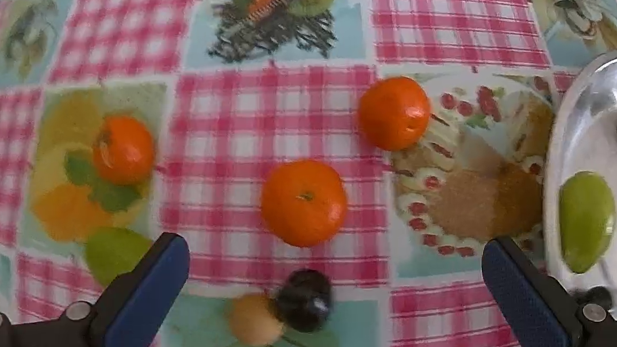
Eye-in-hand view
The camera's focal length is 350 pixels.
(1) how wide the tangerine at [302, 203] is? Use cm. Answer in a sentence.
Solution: A grasp on the tangerine at [302, 203] requires a jaw opening of about 3.7 centimetres.
